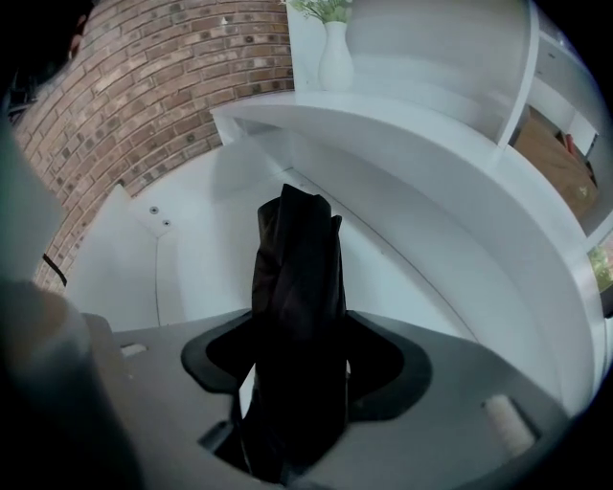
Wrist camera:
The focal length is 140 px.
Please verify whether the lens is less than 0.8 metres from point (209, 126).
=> Yes
